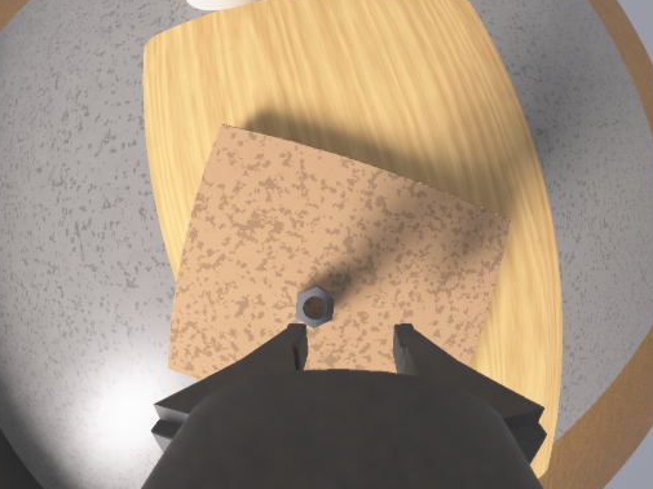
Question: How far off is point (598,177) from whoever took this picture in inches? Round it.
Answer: Approx. 8 in

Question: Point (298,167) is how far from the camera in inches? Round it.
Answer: Approx. 6 in

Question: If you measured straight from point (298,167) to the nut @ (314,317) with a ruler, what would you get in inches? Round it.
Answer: Approx. 3 in

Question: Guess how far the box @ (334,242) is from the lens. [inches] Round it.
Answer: Approx. 6 in

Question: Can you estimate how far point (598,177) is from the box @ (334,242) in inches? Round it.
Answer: Approx. 12 in

